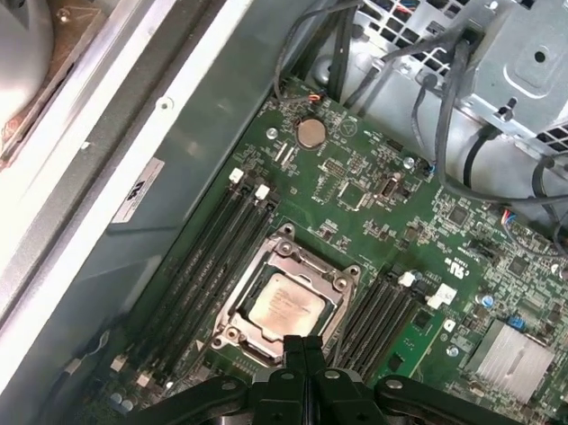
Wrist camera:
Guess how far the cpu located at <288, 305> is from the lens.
Around 24.5cm.
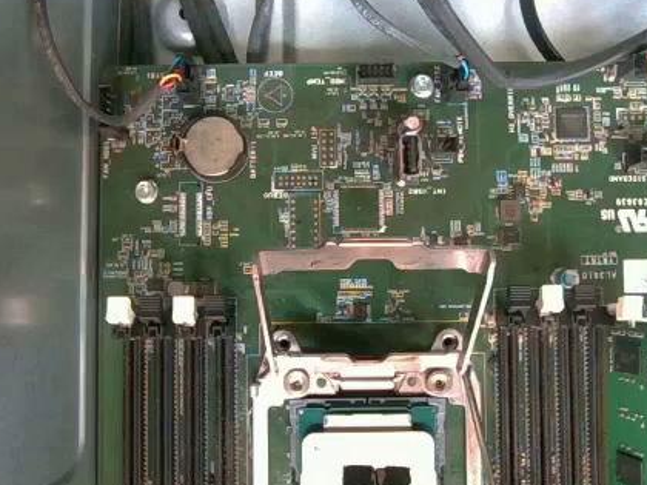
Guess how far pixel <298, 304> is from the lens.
Around 20.5cm.
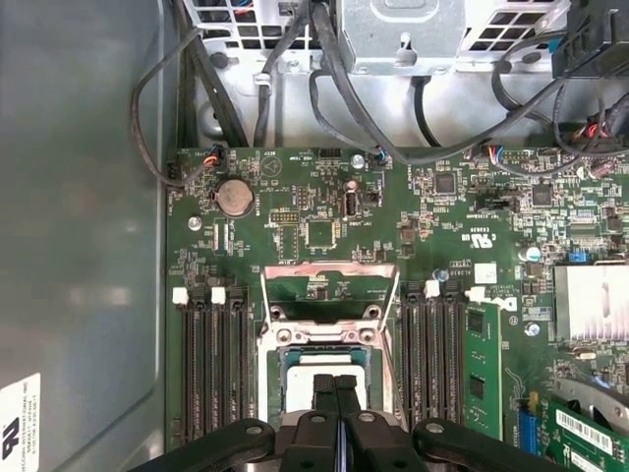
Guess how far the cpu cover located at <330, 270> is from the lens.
Around 22.4cm.
